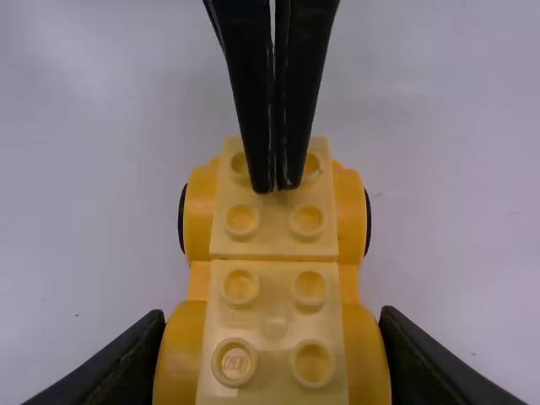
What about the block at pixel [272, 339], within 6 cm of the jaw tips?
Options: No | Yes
Yes

